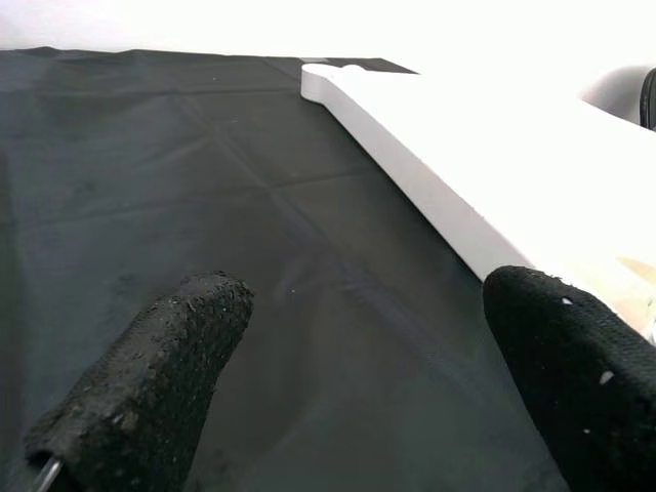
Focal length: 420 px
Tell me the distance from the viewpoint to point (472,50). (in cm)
It's 88.6 cm away.
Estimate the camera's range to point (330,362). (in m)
0.222 m.
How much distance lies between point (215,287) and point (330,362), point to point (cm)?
Somewhere around 14.6 cm.
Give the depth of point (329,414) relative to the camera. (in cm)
Close to 19.7 cm.
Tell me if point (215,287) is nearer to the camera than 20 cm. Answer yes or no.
yes
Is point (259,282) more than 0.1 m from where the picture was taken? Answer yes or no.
yes
